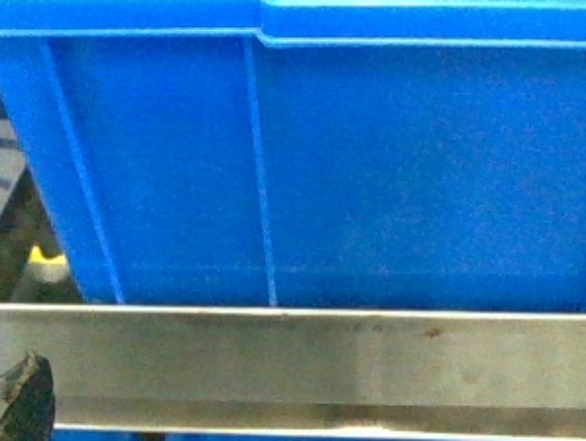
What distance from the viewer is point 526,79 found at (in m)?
0.249

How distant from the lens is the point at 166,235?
0.316 metres

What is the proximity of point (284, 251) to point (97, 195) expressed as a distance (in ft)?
0.248

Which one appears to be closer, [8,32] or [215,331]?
[8,32]

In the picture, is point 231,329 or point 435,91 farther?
point 231,329

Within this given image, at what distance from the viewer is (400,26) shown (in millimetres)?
223

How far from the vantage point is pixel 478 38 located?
0.223 m

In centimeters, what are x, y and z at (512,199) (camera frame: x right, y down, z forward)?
(8.2, -0.8, 28.9)

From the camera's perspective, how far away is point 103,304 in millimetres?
354

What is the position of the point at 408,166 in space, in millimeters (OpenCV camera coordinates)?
(42, -20, 280)

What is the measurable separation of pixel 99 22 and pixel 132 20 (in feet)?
0.036

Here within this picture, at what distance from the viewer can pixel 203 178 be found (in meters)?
0.292

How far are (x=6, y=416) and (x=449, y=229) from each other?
233 millimetres

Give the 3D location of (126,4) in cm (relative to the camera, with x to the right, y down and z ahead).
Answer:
(-4.9, -6.4, 23.4)

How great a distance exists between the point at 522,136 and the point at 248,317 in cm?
12.1

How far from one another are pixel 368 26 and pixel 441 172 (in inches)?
2.98

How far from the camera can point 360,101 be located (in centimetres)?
26.0

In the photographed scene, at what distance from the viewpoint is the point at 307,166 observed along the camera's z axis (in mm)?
281

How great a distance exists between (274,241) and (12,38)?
0.399ft

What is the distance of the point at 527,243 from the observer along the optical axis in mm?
306
